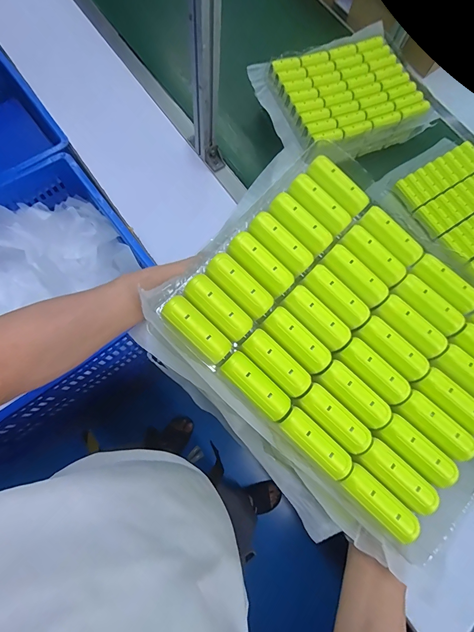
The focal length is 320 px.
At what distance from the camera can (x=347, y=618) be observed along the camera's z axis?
33.7cm

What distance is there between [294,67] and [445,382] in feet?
2.691

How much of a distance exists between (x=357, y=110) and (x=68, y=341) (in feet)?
2.691

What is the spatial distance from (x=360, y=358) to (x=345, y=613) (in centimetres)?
27.3

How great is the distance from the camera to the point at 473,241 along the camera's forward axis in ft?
2.386

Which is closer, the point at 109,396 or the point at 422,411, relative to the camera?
the point at 422,411

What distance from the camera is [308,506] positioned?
39.4cm

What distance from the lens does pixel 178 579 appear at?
26.8 centimetres

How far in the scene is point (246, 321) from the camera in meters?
0.321

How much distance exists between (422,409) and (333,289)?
0.483 feet

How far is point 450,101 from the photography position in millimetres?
1006

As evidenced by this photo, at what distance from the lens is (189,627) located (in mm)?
236

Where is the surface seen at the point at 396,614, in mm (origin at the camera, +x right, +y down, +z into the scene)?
(158, 297, 319)

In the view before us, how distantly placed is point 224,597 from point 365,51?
1.134 meters

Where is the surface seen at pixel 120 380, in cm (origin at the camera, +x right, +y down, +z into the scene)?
(-43.6, 24.0, 119.6)

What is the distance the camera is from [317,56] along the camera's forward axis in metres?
0.808

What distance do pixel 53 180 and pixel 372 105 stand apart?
0.848m

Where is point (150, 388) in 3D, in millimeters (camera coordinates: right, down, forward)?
(-353, 296, 1310)

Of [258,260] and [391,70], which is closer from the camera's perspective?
[258,260]

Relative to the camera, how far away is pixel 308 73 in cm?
79.0

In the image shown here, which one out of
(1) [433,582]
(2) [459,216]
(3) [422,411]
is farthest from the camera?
(2) [459,216]

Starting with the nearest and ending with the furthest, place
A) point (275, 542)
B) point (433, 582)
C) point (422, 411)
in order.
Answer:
1. point (422, 411)
2. point (433, 582)
3. point (275, 542)
